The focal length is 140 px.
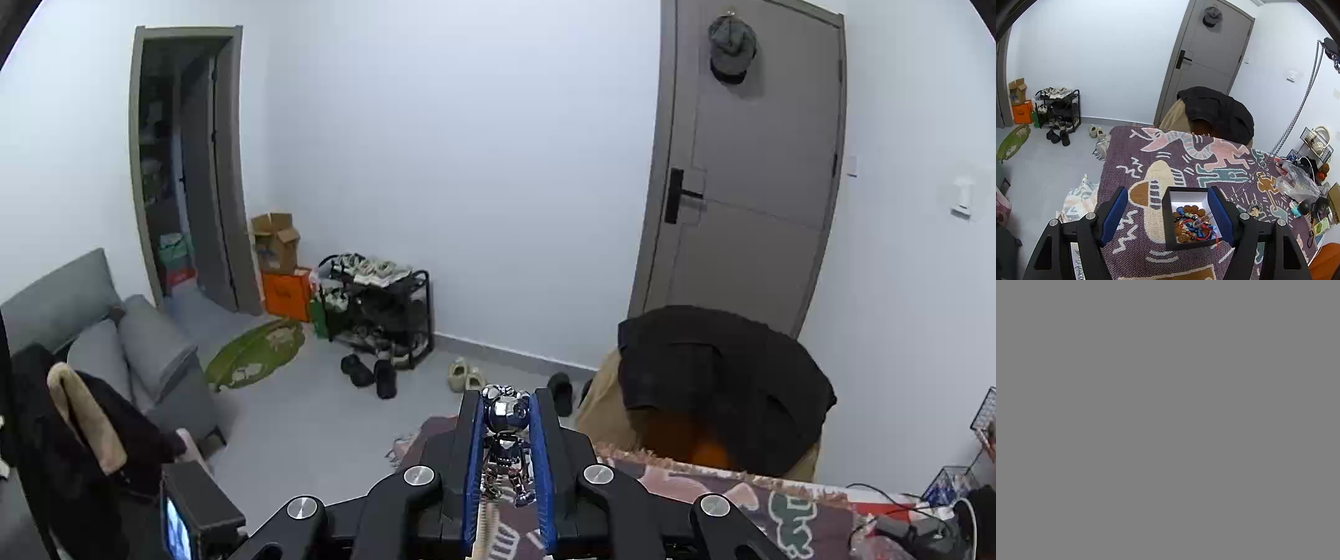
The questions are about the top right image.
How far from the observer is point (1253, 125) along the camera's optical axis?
2.428 ft

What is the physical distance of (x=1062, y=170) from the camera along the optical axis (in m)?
1.004

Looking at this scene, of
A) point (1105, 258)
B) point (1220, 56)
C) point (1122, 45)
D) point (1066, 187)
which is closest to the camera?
point (1105, 258)

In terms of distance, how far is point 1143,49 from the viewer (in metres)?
1.277

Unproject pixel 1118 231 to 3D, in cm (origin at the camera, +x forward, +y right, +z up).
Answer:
(20.1, -9.1, -16.6)

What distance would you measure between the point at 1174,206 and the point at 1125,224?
113mm

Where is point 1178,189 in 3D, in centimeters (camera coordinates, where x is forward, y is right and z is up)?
(26.5, 2.1, -10.0)

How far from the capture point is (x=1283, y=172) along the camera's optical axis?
531mm

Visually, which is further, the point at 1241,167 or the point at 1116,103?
the point at 1116,103

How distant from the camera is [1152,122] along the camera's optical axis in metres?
1.865

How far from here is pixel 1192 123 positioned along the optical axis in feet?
2.192

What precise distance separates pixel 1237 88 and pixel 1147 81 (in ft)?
3.664

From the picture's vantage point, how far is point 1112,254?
16.2 cm

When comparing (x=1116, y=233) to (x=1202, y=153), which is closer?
(x=1116, y=233)

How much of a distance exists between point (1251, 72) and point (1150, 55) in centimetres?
118.3

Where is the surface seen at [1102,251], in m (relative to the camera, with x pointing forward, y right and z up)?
(0.156, -0.110, -0.183)

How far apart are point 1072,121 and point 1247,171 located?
177.0 cm

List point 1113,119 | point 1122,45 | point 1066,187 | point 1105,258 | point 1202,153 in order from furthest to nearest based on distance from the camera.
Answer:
point 1113,119 > point 1122,45 > point 1066,187 > point 1202,153 > point 1105,258

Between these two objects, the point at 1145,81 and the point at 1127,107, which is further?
the point at 1127,107

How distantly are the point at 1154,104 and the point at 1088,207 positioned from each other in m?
1.508

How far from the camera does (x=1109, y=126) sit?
172.4 cm

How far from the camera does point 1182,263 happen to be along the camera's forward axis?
0.583 ft

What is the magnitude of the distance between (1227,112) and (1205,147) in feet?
1.096
